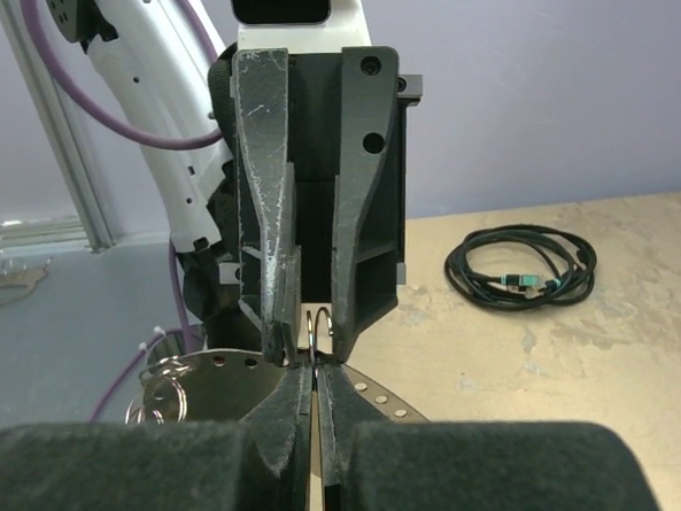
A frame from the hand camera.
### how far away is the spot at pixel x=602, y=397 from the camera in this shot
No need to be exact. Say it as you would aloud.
forty-six centimetres

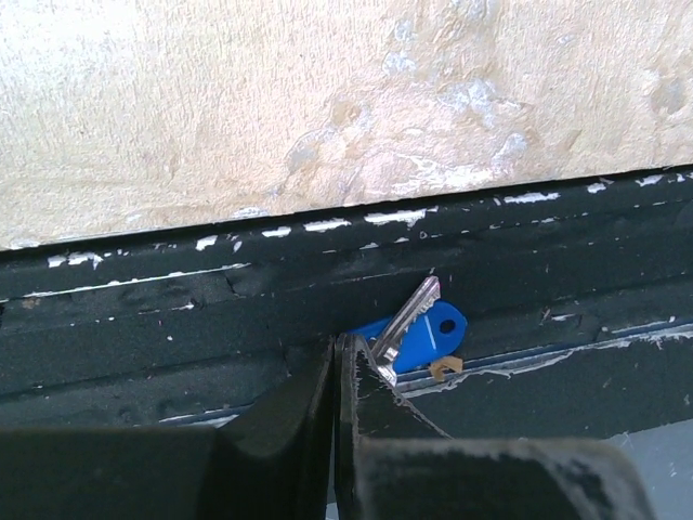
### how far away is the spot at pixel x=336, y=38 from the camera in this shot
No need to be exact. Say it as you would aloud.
twelve centimetres

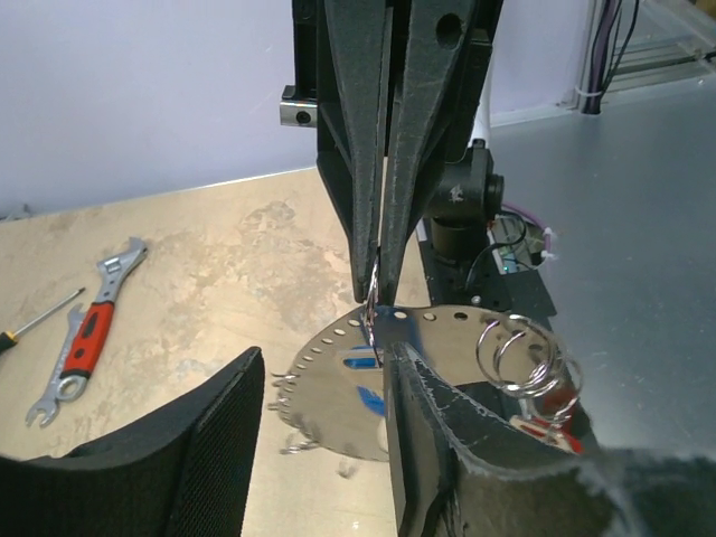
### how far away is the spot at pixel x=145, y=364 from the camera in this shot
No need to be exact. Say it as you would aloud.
fifty-five centimetres

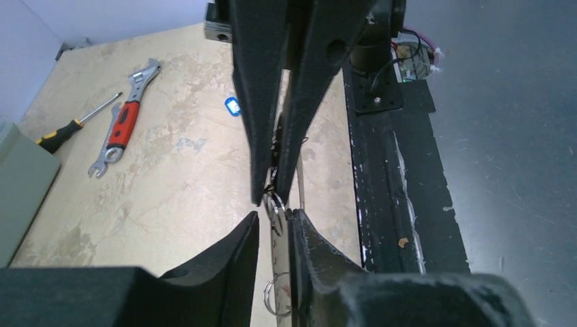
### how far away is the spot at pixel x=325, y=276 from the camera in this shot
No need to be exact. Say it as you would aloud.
seven centimetres

